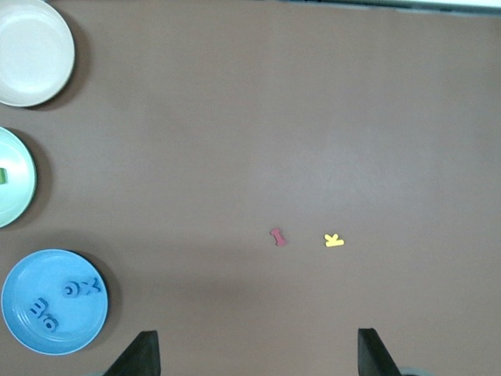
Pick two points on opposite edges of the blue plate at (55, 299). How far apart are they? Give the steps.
Actual span ≈ 19.6 cm
Opposite edges: (55, 249), (55, 354)
Span in the image = 354 - 249 = 105 px
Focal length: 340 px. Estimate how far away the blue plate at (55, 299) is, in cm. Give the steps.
Depth = focal length * actual span / span in the image = 340 * 19.6 / 105 = 63.5 cm
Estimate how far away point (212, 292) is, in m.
0.635
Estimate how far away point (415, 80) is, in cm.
61.3
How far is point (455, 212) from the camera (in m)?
0.619
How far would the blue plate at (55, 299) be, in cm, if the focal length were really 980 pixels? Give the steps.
Depth = focal length * actual span / span in the image = 980 * 19.6 / 105 = 182.9 cm
